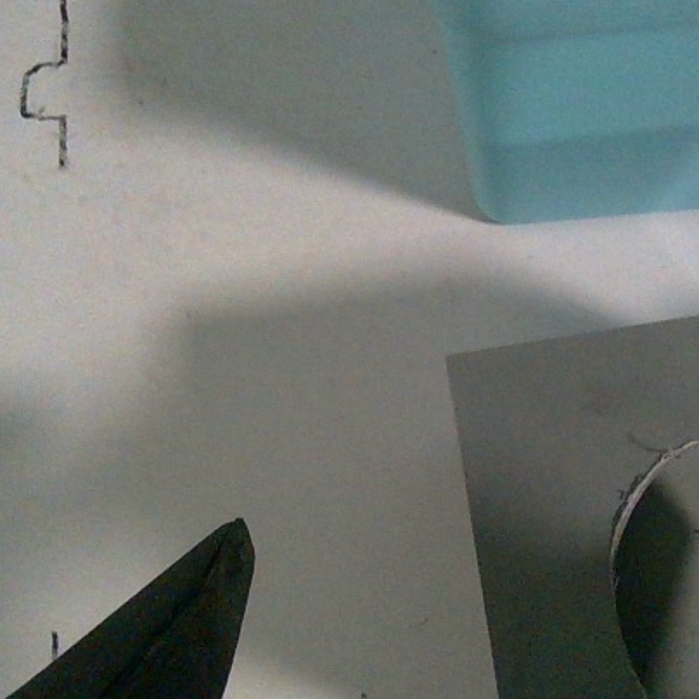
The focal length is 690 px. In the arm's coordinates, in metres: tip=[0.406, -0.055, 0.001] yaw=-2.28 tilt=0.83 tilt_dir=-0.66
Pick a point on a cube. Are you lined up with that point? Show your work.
Cube: pixel (577, 409)
Spot straight below the gripper: (513, 531)
Offset right in the image ≈ 0.010 m
Offset up in the image ≈ 0.019 m
Image right, in the arm's axes = (cos(yaw), sin(yaw)) = (cos(-2.28), sin(-2.28)) = (-0.651, -0.759)
Image up, in the arm's axes = (-sin(yaw), cos(yaw)) = (0.759, -0.651)
Move = offset right × image right + offset up × image up = 0.010 × (-0.651, -0.759) + 0.019 × (0.759, -0.651) = (0.008, -0.020) m
Target = tip + move = (0.406, -0.055) + (0.008, -0.020) = (0.414, -0.075) m
Distance to move = √(0.008² + (-0.020)²) = 0.022 m
Lined up (within 0.02 m)? 0.022 ≥ 0.02, so no
